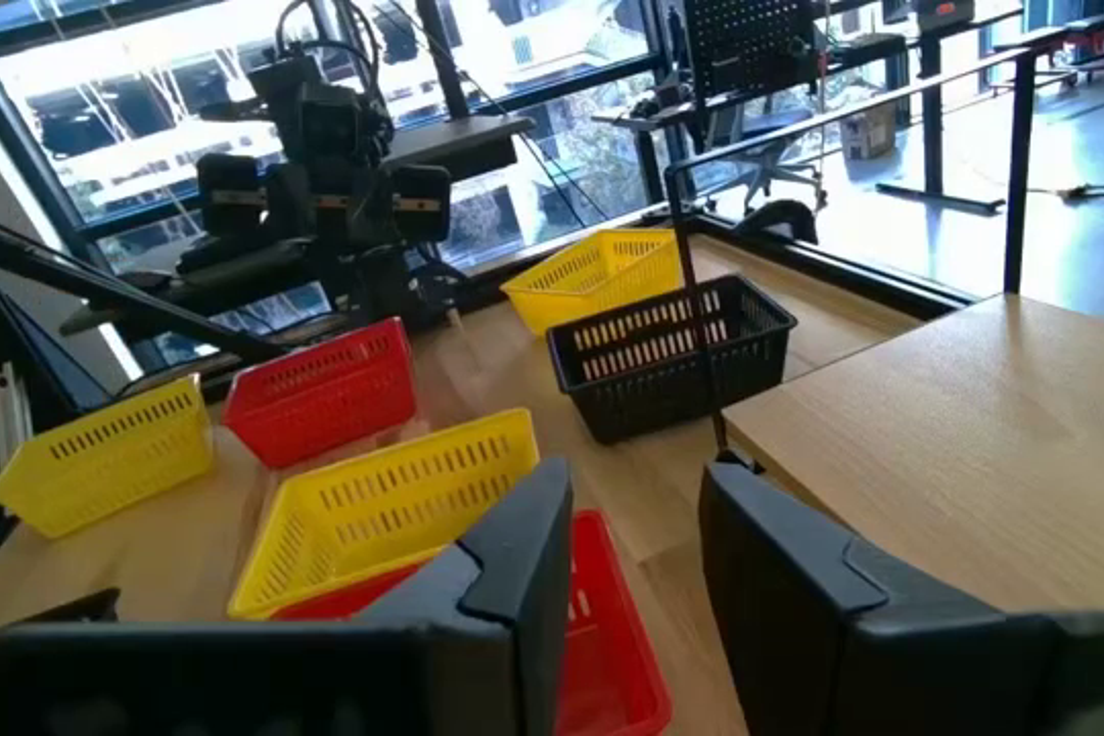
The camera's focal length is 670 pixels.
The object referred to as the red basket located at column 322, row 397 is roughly 5.6 in long.
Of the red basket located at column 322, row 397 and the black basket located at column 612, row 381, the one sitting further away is the red basket.
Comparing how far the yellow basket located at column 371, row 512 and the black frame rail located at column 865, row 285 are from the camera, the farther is the black frame rail.
